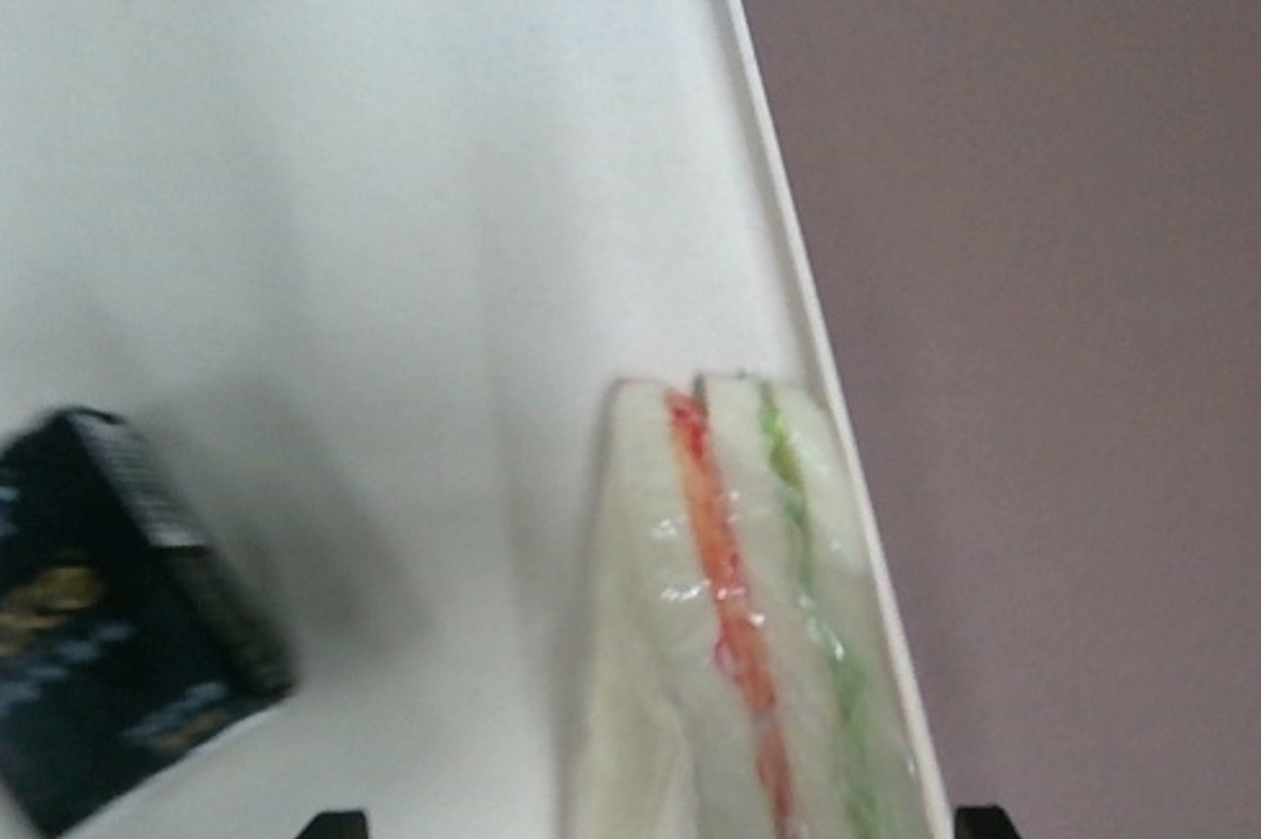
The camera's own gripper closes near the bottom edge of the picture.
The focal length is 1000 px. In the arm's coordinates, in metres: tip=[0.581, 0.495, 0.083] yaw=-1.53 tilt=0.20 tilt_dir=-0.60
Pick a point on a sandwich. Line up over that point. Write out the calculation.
Sandwich: pixel (765, 709)
Where the gripper would land: (655, 711)
Gap right in the image ≈ 0.027 m
Gap up in the image ≈ -0.001 m
Image right, in the arm's axes = (cos(yaw), sin(yaw)) = (cos(-1.53), sin(-1.53)) = (0.041, -0.999)
Image up, in the arm's axes = (-sin(yaw), cos(yaw)) = (0.999, 0.041)
Move = gap right × image right + gap up × image up = 0.027 × (0.041, -0.999) + (-0.001) × (0.999, 0.041) = (0.000, -0.027) m
Goal = tip + move = (0.581, 0.495) + (0.000, -0.027) = (0.581, 0.468) m
Distance to move = √(0.000² + (-0.027)²) = 0.027 m
Lined up before the move (within 0.02 m)? 0.027 ≥ 0.02, so no
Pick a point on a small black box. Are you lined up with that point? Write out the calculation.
Small black box: pixel (88, 621)
Where the gripper would land: (655, 711)
Gap right in the image ≈ -0.116 m
Gap up in the image ≈ 0.028 m
Image right, in the arm's axes = (cos(yaw), sin(yaw)) = (cos(-1.53), sin(-1.53)) = (0.041, -0.999)
Image up, in the arm's axes = (-sin(yaw), cos(yaw)) = (0.999, 0.041)
Move = gap right × image right + gap up × image up = -0.116 × (0.041, -0.999) + 0.028 × (0.999, 0.041) = (0.023, 0.117) m
Goal = tip + move = (0.581, 0.495) + (0.023, 0.117) = (0.604, 0.612) m
Distance to move = √(0.023² + 0.117²) = 0.119 m
Lined up (within 0.02 m)? 0.119 ≥ 0.02, so no
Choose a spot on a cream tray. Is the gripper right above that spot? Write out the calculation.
Cream tray: pixel (364, 168)
Where the gripper would land: (655, 711)
Gap right in the image ≈ -0.068 m
Gap up in the image ≈ 0.133 m
Image right, in the arm's axes = (cos(yaw), sin(yaw)) = (cos(-1.53), sin(-1.53)) = (0.041, -0.999)
Image up, in the arm's axes = (-sin(yaw), cos(yaw)) = (0.999, 0.041)
Move = gap right × image right + gap up × image up = -0.068 × (0.041, -0.999) + 0.133 × (0.999, 0.041) = (0.130, 0.073) m
Goal = tip + move = (0.581, 0.495) + (0.130, 0.073) = (0.711, 0.568) m
Distance to move = √(0.130² + 0.073²) = 0.149 m
Lined up (within 0.02 m)? 0.149 ≥ 0.02, so no
